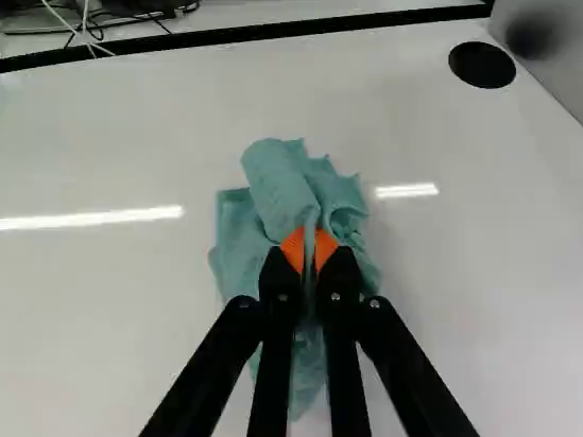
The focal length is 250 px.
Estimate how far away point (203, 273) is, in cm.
24.6
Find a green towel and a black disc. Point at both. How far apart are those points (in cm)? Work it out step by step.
Green towel: pixel (295, 191), depth ≈ 19.2 cm
Black disc: pixel (480, 64), depth ≈ 34.6 cm
Offset across the image ≈ 30.5 cm
Depth offset = 34.6 − 19.2 = 15.4 cm
Total distance = √(offset across the image² + depth offset²) = √(30.5² + 15.4²) = 34.2 cm
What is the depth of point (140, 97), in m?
0.34
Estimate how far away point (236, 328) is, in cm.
11.1
